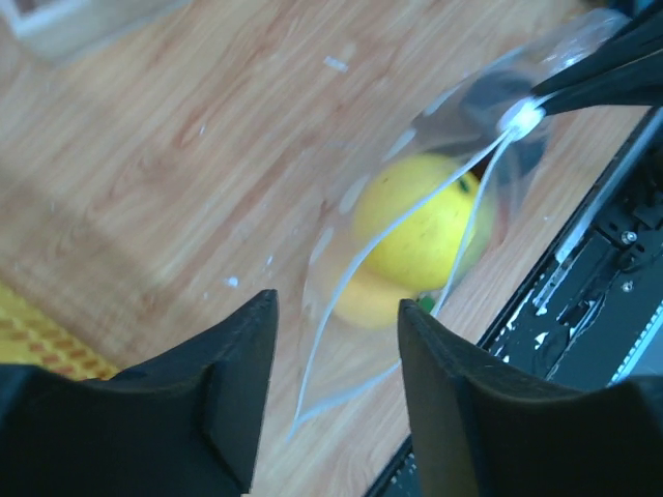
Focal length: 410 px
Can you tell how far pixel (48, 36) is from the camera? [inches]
14.8
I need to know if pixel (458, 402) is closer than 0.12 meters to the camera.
yes
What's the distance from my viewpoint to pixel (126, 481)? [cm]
5.2
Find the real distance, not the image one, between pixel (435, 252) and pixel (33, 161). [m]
0.411
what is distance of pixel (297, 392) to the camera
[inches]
15.2
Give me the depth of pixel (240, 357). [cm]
9.6
